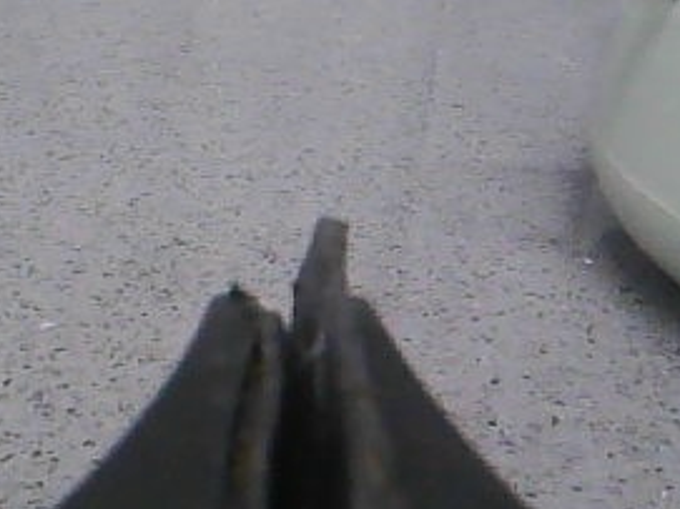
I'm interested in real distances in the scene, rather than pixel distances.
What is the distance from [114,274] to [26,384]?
0.206ft

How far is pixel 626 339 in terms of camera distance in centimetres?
35.7

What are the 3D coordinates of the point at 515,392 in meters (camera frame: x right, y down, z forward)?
(0.045, 0.035, 0.325)

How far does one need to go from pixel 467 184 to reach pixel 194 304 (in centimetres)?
14.4

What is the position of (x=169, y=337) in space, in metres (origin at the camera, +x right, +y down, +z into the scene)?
(-0.045, 0.022, 0.329)

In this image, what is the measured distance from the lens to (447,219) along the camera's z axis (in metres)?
0.420

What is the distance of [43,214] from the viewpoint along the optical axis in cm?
38.8

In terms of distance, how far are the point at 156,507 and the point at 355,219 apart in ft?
1.089

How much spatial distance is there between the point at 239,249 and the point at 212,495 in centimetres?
30.1

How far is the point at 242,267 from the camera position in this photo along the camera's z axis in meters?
0.372

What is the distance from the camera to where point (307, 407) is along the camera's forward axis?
0.114 meters

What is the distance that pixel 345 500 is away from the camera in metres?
0.090

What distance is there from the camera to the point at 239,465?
9.5 cm

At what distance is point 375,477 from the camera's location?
8.7cm

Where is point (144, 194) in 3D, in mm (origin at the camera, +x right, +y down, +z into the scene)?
(-66, -20, 411)

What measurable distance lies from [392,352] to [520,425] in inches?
8.10

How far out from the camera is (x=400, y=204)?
1.407ft
